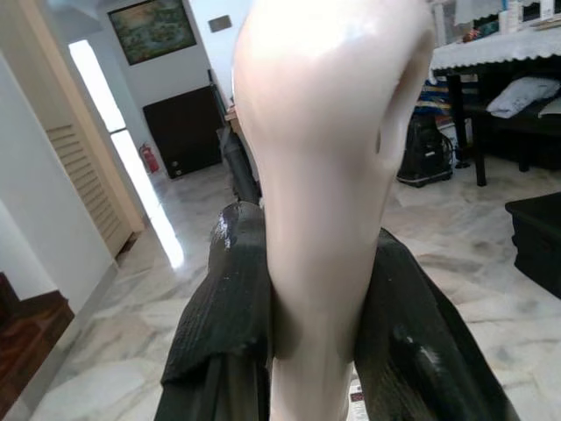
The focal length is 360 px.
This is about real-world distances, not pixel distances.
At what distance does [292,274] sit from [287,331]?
0.053ft

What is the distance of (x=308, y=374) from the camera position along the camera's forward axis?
0.080 m

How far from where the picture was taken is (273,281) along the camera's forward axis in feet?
0.220

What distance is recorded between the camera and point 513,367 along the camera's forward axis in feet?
3.154

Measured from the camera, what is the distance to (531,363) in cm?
95.8

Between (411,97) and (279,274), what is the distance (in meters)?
0.043

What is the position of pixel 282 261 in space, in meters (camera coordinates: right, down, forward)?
(0.000, 0.009, 0.063)

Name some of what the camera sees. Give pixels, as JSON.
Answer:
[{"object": "framed painting", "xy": [152, 29]}]

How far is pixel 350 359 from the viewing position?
3.14 inches

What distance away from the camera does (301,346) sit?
0.074 m

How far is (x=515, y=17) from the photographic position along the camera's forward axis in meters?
1.530

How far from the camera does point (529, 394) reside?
90.9cm

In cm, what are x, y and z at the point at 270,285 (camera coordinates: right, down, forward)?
(-0.2, 1.4, 6.7)
